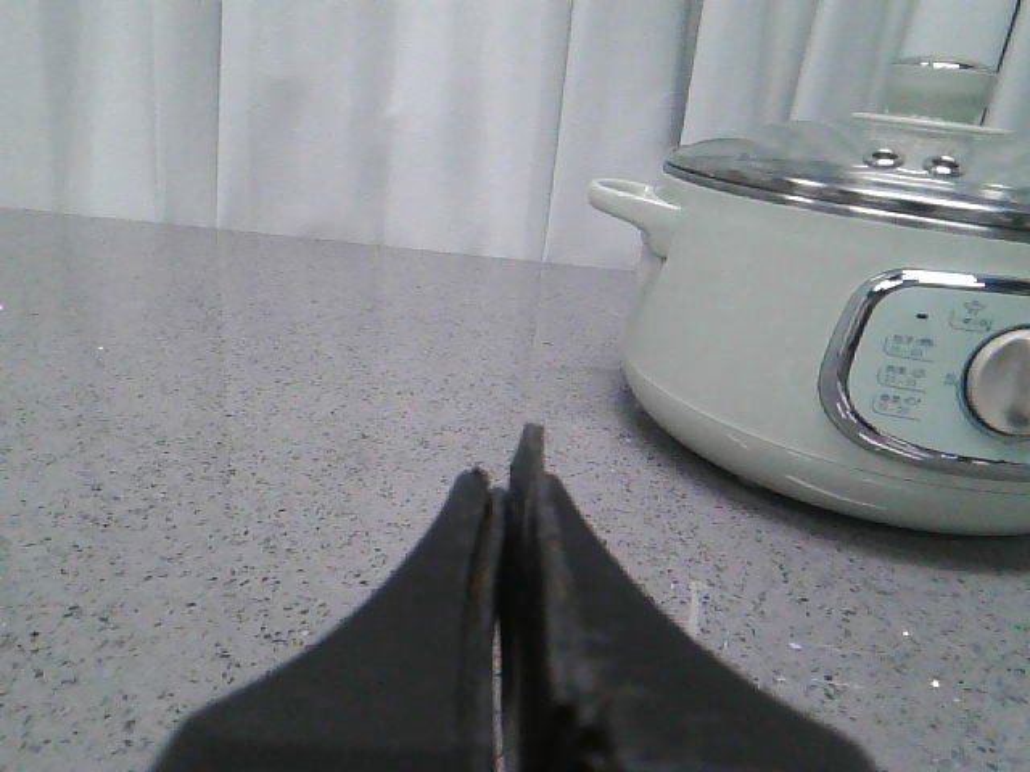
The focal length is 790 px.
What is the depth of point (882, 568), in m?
0.308
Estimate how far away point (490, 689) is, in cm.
7.9
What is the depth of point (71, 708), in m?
0.204
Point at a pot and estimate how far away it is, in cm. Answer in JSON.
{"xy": [828, 336], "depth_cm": 30.2}
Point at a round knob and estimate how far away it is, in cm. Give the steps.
Location: (1000, 369)
Edge pixels: (997, 336), (997, 431)
Size in the image = 431 - 336 = 95 px
Actual size ≈ 3.4 cm
Depth = focal length · actual size / size in the image = 790 · 3.4 / 95 = 28.3 cm
